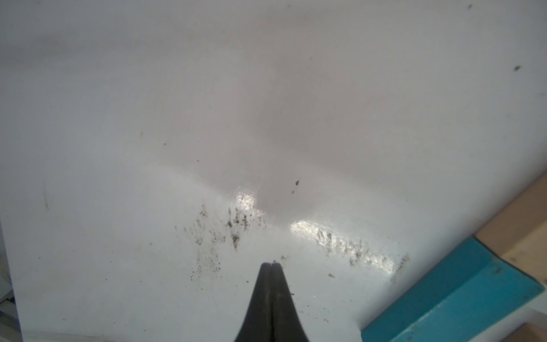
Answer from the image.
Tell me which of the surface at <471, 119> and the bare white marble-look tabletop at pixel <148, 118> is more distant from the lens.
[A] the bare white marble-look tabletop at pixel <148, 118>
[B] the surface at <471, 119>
A
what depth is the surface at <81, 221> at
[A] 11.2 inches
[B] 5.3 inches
B
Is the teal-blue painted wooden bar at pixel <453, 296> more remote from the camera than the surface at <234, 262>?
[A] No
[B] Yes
A
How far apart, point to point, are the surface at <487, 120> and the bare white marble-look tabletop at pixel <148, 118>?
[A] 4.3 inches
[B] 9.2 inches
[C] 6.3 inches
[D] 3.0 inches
C
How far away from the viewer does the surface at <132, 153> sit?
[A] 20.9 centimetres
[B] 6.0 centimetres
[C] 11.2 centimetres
C
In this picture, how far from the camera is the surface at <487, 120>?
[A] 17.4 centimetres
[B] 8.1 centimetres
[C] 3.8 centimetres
B
